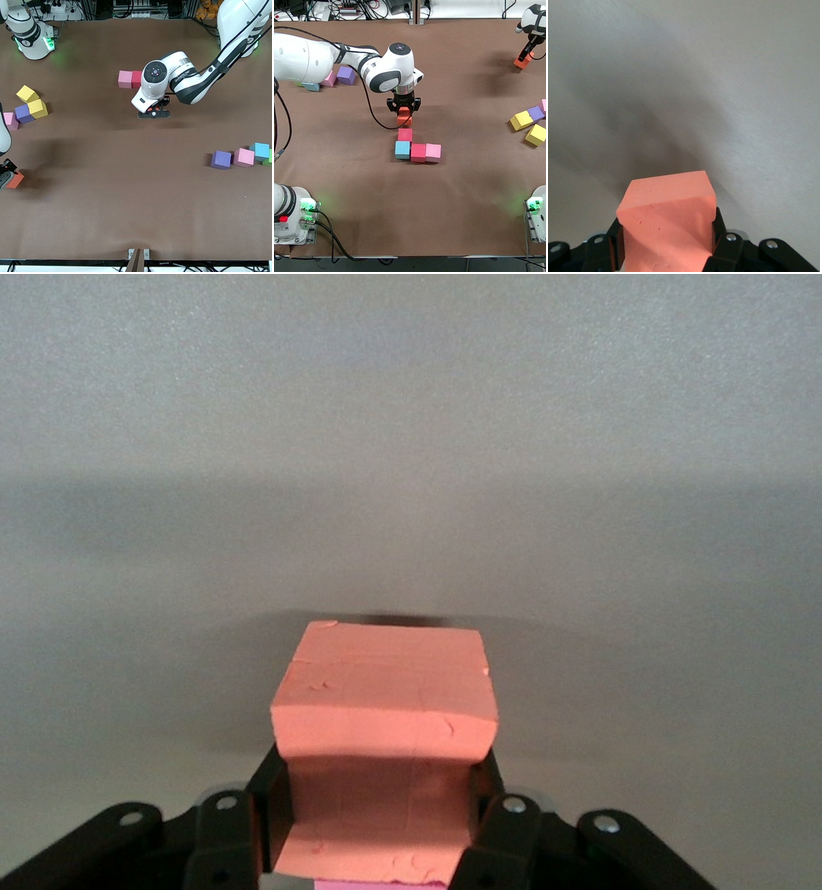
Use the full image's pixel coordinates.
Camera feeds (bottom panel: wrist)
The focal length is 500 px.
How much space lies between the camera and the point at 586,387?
18.1cm

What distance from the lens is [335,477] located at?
0.19m

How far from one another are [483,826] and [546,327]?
0.16 metres

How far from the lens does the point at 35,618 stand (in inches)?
8.41

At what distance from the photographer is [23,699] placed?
8.91 inches

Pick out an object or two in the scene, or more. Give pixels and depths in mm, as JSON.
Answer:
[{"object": "orange cube", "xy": [383, 756], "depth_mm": 133}]

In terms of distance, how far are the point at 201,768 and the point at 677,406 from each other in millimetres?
257

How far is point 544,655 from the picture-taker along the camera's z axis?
0.21 m

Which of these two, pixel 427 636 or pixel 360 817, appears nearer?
pixel 360 817

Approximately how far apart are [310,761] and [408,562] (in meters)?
0.09

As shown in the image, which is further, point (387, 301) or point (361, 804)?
point (387, 301)

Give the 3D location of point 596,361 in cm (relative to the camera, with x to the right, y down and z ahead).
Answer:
(6.5, -8.1, 17.8)

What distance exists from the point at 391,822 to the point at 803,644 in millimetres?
191

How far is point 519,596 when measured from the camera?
0.676 ft

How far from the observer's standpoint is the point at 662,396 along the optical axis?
0.593 feet

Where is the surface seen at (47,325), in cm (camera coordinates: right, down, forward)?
(-13.2, -9.4, 17.8)

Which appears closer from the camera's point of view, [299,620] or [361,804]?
[361,804]

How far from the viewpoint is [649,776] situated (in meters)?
0.23
